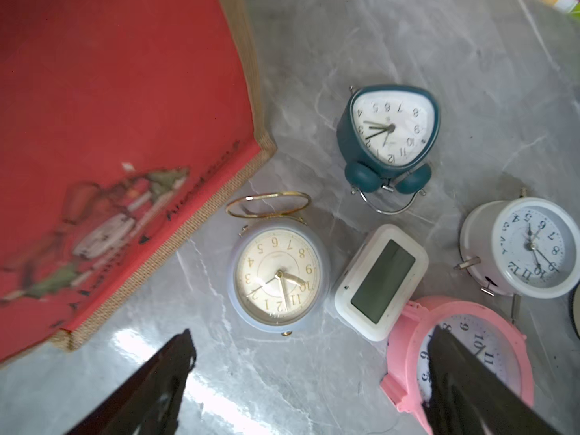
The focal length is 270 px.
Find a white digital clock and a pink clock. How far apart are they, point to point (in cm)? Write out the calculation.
White digital clock: at (380, 282), depth ≈ 23.2 cm
Pink clock: at (403, 342), depth ≈ 22.1 cm
Difference in the image plane ≈ 4.7 cm
Depth difference = 23.2 - 22.1 = 1.1 cm
Straight-line distance = √(difference in the image plane² + depth difference²) = √(4.7² + 1.1²) = 4.8 cm
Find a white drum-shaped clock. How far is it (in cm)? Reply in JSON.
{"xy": [521, 246], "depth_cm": 24.0}
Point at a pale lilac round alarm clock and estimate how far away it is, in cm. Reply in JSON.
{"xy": [278, 277], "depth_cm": 21.3}
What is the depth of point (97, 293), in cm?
21.6
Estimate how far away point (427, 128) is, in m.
0.250
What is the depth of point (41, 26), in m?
0.075
